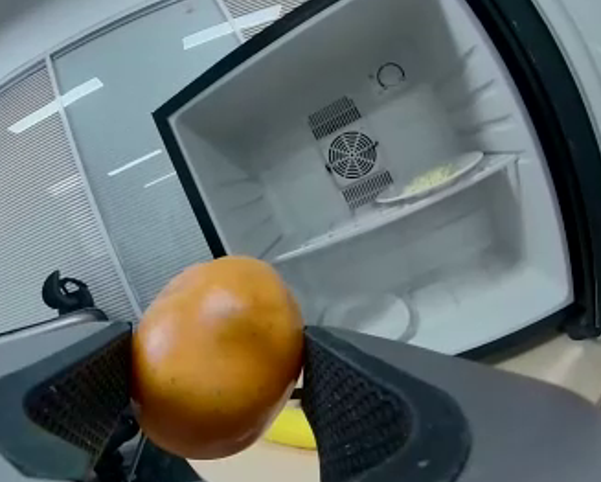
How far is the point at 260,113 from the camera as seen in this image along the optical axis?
418 mm

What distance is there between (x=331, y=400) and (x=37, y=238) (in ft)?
5.516

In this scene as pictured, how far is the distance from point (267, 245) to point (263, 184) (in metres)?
0.132

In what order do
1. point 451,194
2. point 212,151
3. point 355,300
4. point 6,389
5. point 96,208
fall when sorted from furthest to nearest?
1. point 96,208
2. point 355,300
3. point 212,151
4. point 451,194
5. point 6,389

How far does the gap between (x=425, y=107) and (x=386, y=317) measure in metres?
0.330

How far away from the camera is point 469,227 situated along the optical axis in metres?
0.464

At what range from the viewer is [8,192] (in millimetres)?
970

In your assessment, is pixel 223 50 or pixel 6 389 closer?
pixel 6 389

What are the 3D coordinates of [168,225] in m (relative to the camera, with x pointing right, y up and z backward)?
(-0.634, 0.065, -1.239)

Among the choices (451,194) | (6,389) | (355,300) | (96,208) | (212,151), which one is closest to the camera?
(6,389)

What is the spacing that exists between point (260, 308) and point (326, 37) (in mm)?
338

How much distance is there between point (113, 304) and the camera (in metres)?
1.198

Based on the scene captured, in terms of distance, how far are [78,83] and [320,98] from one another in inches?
58.41

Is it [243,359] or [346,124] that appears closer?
[243,359]

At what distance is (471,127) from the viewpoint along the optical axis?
14.24 inches

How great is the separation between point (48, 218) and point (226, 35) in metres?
1.420

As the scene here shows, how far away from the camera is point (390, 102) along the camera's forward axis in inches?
17.24

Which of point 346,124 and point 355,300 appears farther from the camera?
point 355,300

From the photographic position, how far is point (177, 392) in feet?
0.238

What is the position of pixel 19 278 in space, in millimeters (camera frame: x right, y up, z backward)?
(-1499, -282, -1033)

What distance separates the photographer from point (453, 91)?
1.149ft

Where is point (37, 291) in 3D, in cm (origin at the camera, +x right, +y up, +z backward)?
(-137.3, -34.1, -107.2)

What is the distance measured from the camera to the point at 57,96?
100.2cm
